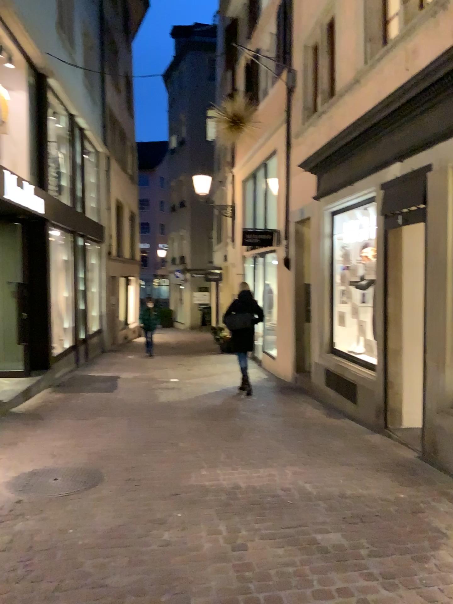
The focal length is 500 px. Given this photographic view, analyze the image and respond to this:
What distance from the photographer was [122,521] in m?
3.18

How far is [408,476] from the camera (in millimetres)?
3857

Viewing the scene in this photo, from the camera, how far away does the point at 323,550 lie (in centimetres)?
277

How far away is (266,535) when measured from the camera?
9.71 feet

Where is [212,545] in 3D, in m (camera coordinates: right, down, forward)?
(-0.08, 1.42, 2.86)

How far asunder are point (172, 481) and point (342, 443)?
1.73m

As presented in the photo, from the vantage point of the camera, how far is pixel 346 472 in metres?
3.98

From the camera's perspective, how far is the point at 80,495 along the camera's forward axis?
11.8 ft

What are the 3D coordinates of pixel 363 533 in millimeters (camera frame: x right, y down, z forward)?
(809, 1397, 2947)

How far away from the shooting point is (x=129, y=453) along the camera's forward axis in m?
4.57

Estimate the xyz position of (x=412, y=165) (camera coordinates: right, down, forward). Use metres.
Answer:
(1.63, -1.13, 4.36)

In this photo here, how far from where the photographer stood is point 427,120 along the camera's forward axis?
4.15 metres

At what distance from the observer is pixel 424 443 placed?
4180 mm

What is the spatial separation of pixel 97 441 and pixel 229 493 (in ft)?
5.93

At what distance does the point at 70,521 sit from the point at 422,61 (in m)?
4.28
